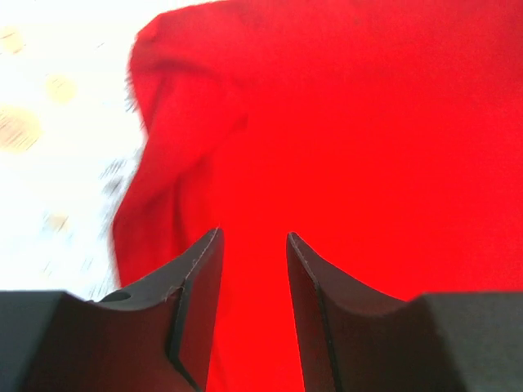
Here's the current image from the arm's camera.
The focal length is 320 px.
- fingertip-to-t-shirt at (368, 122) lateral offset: Right 9.1 cm.
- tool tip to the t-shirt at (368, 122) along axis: 12.8 cm.
